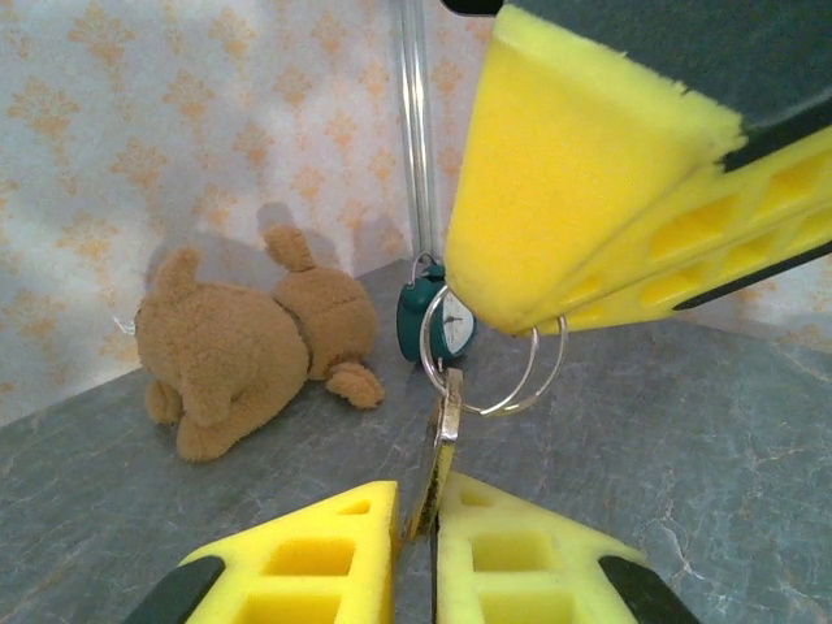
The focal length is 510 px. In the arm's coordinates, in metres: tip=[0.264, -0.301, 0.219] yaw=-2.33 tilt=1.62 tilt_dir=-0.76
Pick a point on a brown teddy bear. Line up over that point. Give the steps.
Brown teddy bear: pixel (229, 351)
Where the gripper would land: below the picture
Gap right in the picture ≈ -0.158 m
Gap up in the picture ≈ 0.288 m
Picture right, in the arm's axes = (cos(yaw), sin(yaw)) = (cos(-2.33), sin(-2.33)) = (-0.688, -0.725)
Picture up, in the arm's axes = (-sin(yaw), cos(yaw)) = (0.725, -0.688)
Move = gap right * picture right + gap up * picture up = -0.158 * (-0.688, -0.725) + 0.288 * (0.725, -0.688) = (0.318, -0.084) m
New position = tip + move = (0.264, -0.301) + (0.318, -0.084) = (0.582, -0.385) m
Distance to move = sqrt(0.318^2 + (-0.084)^2) = 0.329 m
Lined up already (within 0.02 m)? 0.329 >= 0.02, so no
